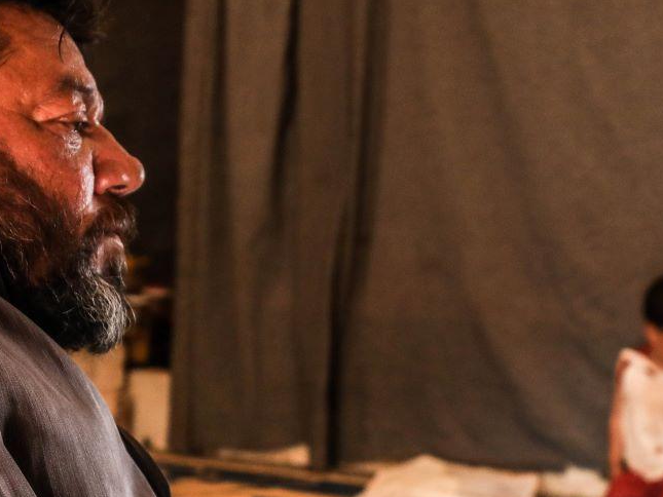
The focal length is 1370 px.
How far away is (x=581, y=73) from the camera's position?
150 inches

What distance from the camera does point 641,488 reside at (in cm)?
351

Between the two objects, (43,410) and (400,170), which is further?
(400,170)

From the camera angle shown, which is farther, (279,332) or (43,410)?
(279,332)

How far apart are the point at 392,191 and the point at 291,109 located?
45cm

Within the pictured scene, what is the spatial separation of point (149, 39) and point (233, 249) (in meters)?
0.88

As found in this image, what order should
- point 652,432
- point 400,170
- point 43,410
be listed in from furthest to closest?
point 400,170, point 652,432, point 43,410

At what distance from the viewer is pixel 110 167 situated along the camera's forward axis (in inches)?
44.3

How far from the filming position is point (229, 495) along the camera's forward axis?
3725 millimetres

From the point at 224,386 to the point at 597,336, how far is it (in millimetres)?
1271

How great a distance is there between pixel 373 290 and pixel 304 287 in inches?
8.6

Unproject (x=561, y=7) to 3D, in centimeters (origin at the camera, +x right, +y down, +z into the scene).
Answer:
(65, -67, 386)

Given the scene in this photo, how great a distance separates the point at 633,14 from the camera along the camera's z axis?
3.73 m

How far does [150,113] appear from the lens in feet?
15.8

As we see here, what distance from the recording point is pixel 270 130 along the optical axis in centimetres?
433

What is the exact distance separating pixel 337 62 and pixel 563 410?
1287 mm

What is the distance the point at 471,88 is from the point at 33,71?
3042mm

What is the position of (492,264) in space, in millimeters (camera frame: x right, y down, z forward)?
(468, 46, 3965)

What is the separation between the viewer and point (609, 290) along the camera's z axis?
3.76 meters

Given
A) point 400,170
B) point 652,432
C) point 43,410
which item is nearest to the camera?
point 43,410

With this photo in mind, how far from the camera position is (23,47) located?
1.08 m

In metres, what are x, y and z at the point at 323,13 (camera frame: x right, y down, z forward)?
(-0.02, -0.72, 4.31)
